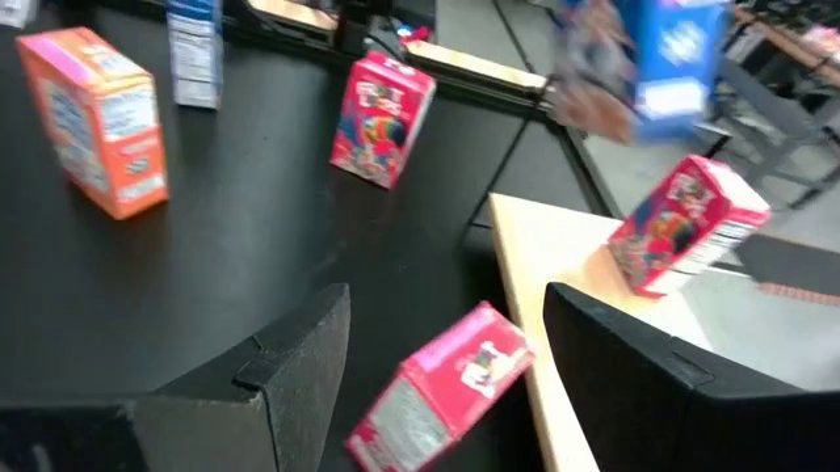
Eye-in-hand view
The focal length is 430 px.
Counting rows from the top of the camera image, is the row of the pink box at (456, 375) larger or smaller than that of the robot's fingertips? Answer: The row number is larger for the pink box at (456, 375).
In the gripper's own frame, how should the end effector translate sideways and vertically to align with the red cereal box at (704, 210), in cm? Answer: To center the red cereal box at (704, 210) on the tool axis, the gripper moves 23.2 cm to the right and 5.2 cm down.
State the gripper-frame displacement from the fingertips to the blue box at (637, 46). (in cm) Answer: Move 9.7 cm to the right, 6.9 cm up and 13.2 cm forward.
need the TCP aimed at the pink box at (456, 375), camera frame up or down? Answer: Down, in its own frame.
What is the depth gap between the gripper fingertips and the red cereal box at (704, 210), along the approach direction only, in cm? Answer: Approx. 25.0 cm.
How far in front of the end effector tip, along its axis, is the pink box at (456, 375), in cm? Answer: Something like 7.3 cm.
